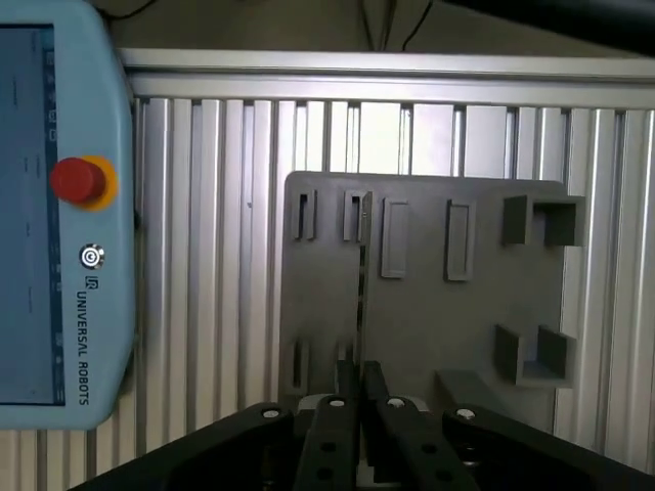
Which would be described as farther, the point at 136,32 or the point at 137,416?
the point at 136,32

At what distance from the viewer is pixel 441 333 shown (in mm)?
298

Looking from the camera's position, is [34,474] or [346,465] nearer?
[346,465]

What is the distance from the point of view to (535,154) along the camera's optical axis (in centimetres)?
30.2

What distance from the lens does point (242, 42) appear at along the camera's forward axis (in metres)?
1.149

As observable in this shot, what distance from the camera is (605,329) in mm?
304

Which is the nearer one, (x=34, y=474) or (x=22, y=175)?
(x=22, y=175)

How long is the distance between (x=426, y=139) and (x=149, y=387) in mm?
286

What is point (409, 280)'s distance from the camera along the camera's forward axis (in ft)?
0.975

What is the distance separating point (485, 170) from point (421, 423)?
9.75 inches

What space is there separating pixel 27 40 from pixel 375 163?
251 mm

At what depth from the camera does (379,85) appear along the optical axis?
0.301 meters

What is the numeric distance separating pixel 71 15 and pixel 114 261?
16.4cm

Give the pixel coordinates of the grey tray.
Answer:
(430,317)

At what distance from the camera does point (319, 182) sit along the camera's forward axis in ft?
0.979

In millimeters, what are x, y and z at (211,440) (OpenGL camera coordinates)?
(-25, -41, -87)

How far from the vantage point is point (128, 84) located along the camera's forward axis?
280 millimetres

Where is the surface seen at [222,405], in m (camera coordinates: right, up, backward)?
(-0.081, -0.121, -0.313)
